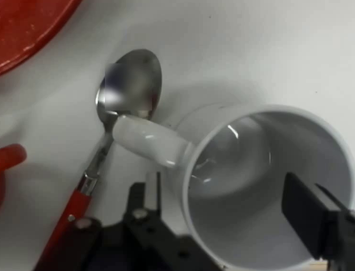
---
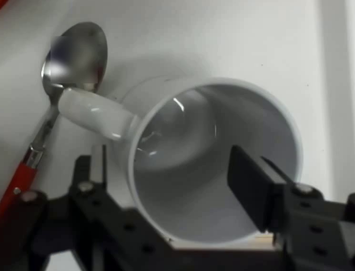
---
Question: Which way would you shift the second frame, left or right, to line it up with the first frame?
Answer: right

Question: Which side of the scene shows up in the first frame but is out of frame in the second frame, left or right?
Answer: left

